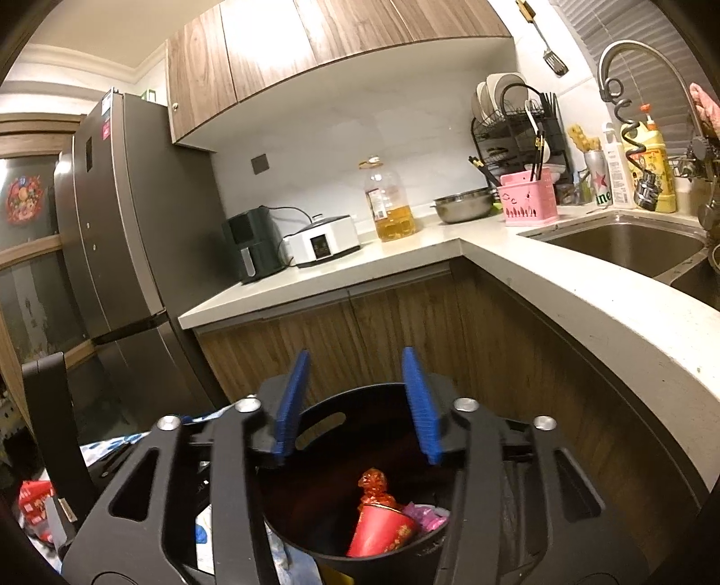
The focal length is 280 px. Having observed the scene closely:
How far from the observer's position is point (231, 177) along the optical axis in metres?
1.271

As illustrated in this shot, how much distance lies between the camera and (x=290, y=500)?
24.9 centimetres

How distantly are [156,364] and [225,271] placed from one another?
1.896 feet

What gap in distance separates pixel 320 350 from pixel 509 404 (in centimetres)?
57.4

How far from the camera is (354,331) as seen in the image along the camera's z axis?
0.804m

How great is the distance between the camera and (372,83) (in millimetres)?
1024

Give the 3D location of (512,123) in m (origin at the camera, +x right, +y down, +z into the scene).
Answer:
(0.570, -0.595, 0.752)

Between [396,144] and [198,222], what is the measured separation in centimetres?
98.4

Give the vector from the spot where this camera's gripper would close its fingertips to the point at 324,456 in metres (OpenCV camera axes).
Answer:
(-0.045, 0.194, 0.189)

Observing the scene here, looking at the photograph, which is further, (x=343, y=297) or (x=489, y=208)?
(x=489, y=208)

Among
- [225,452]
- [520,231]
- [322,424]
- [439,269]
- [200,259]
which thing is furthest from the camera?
[200,259]

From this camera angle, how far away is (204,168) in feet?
3.803

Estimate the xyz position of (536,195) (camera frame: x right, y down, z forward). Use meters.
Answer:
(0.424, -0.215, 0.520)

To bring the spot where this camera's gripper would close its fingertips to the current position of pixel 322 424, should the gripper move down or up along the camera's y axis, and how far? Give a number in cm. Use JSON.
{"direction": "down", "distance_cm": 14.9}

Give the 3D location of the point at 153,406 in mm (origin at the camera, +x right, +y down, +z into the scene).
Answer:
(-893, 528, 872)

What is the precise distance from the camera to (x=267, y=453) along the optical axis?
6.4 cm

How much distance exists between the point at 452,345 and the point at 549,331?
48.1 cm

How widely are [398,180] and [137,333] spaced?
1.170 meters

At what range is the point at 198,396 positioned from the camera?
83.3cm

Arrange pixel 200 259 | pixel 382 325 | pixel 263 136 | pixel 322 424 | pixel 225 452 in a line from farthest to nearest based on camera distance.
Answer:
pixel 263 136 → pixel 200 259 → pixel 382 325 → pixel 322 424 → pixel 225 452

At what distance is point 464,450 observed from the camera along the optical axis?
0.210 ft

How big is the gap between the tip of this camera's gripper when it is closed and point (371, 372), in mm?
745

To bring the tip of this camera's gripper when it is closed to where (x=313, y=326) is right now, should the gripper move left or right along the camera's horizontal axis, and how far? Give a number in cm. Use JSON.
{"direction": "left", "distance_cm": 13.0}

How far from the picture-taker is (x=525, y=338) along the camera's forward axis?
0.421m

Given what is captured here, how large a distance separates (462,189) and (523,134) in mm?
415

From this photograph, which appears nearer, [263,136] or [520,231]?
[520,231]

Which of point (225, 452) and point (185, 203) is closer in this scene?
point (225, 452)
